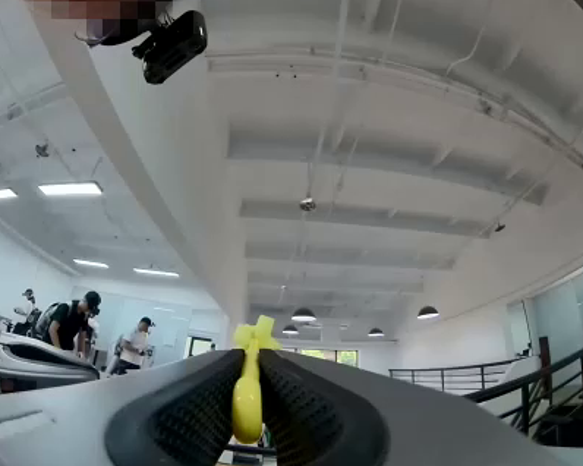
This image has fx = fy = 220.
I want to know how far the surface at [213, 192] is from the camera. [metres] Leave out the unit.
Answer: 2.48
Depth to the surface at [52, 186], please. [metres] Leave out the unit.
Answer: 1.97
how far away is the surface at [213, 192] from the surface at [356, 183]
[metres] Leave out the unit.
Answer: 2.22
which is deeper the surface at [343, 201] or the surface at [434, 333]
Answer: surface at [434, 333]
